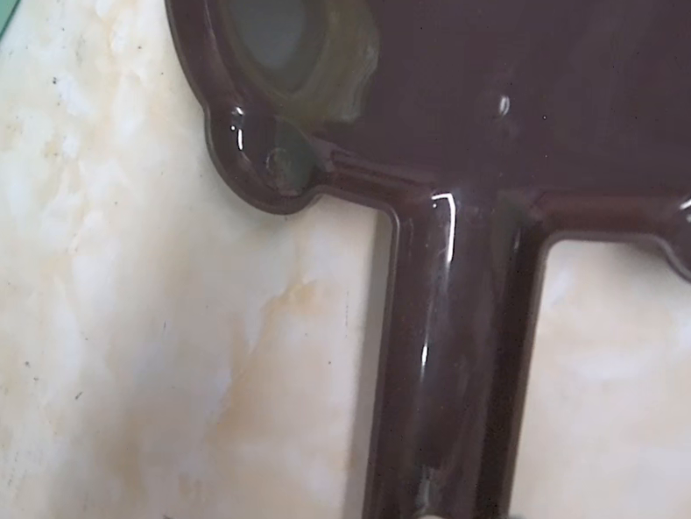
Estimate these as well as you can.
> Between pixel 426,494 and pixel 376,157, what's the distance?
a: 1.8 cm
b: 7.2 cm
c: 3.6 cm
b
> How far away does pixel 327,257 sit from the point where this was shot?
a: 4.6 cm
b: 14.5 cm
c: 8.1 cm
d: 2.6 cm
b
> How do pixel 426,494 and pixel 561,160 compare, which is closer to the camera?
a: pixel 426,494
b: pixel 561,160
b
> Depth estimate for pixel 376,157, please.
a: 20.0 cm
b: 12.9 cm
b
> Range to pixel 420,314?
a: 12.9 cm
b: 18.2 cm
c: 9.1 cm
a
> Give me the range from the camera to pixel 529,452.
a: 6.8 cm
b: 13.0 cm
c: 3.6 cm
b
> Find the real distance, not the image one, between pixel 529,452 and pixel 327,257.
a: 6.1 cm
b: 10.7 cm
a
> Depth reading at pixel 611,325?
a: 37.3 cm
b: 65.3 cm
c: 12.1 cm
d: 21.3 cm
c
